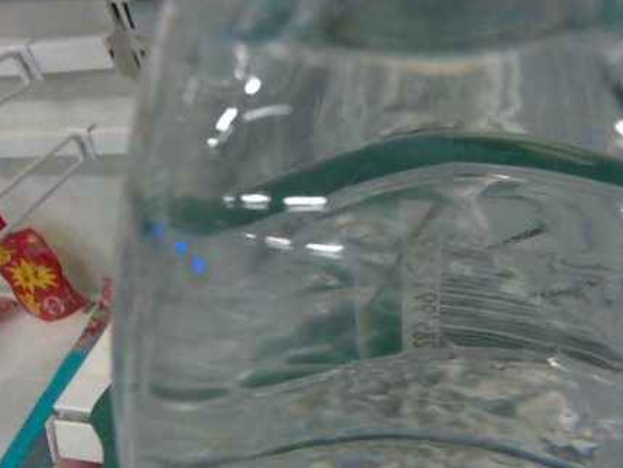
Which is closer to the camera if you compare pixel (x=57, y=135) and pixel (x=32, y=281)?
Answer: pixel (x=57, y=135)
Tell me the distance between the camera and pixel (x=86, y=269). (in inches) Number only.
Answer: 33.3
When you look at this picture and think about how far things are from the camera, which would you say is nearer, pixel (x=115, y=146) or pixel (x=96, y=287)?
Answer: pixel (x=115, y=146)
Please tell me the depth of pixel (x=70, y=135) as seen from the camera. (in inches) Number only.
Answer: 25.5
How far off is pixel (x=141, y=2) from whoever took this picture in inches? Number only.
Answer: 23.0
Between pixel (x=57, y=135) and pixel (x=115, y=146), how far is it in inches? Number only.
Answer: 2.8
If you stretched a string from pixel (x=32, y=281) straight to pixel (x=96, y=287), how long would it be in inches? Number only.
Answer: 3.4
